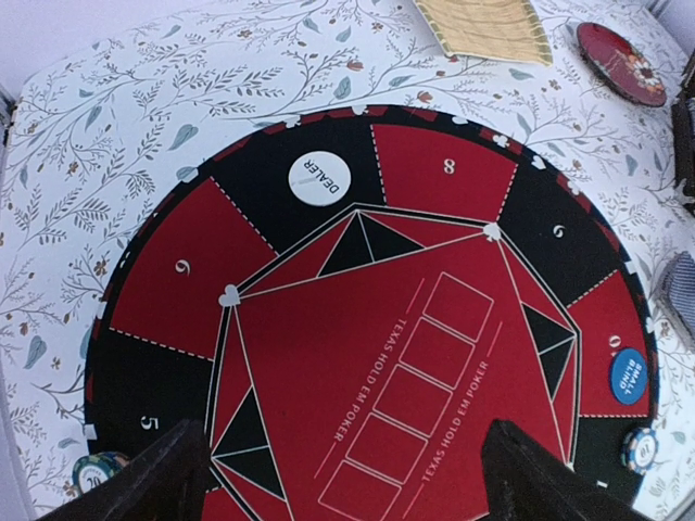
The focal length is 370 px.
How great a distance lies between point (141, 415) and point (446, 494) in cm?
21.9

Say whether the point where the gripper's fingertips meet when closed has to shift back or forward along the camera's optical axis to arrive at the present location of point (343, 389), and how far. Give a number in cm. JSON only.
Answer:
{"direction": "forward", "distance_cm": 13.9}

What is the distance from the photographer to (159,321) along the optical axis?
238mm

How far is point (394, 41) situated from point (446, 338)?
297mm

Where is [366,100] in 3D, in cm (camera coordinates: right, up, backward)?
(1.9, 13.9, -31.1)

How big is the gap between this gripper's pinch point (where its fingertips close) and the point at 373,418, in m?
0.15

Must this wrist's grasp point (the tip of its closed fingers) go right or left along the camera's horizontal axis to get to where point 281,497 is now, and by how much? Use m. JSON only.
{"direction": "left", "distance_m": 0.042}

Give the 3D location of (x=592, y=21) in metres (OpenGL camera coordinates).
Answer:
(0.388, 0.368, -0.409)

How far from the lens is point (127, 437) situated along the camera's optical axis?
8.28 inches

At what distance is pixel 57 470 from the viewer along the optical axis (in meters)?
0.20

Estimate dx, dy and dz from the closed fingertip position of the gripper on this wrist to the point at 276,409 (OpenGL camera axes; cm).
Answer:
(-4.5, -4.9, -13.2)

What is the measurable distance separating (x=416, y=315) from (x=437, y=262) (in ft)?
0.14

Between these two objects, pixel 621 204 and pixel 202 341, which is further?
pixel 621 204

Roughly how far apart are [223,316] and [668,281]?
0.39 meters

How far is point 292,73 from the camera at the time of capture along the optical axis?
1.041 ft

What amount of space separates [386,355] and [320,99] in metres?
0.22

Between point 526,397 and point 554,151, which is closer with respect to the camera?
point 526,397

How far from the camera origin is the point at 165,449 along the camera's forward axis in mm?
73

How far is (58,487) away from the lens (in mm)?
190

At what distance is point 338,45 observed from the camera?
334mm

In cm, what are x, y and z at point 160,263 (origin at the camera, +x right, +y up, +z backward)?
(-13.7, -0.5, -25.2)

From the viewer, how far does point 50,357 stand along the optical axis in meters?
0.22

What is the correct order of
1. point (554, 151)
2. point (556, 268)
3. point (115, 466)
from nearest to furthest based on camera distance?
point (115, 466), point (556, 268), point (554, 151)

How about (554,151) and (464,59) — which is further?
(464,59)

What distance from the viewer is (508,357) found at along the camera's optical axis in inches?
9.64

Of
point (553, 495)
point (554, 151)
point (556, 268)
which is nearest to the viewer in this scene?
point (553, 495)

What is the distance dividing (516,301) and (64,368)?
0.35 meters
